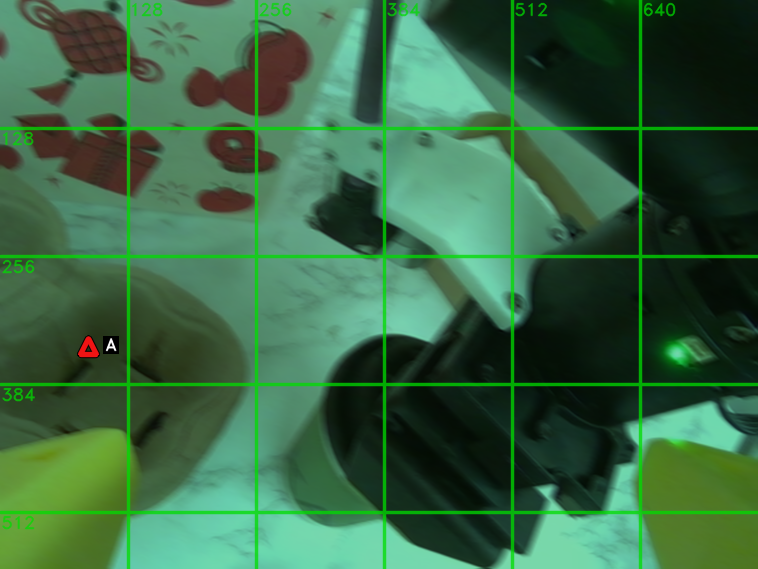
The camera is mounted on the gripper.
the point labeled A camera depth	10 inches
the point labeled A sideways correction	6 inches left
